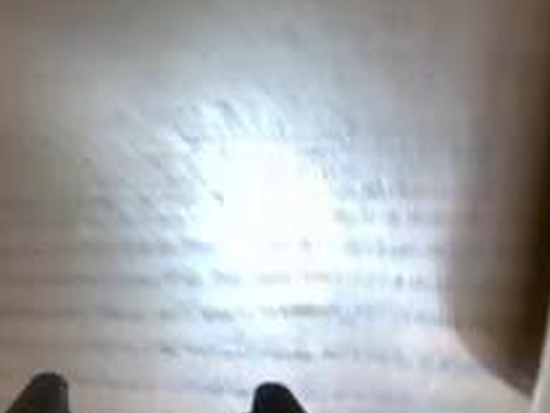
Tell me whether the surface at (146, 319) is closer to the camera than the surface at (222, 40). no
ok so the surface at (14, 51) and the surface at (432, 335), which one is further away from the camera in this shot the surface at (432, 335)
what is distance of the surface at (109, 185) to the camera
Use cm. 15.7 centimetres
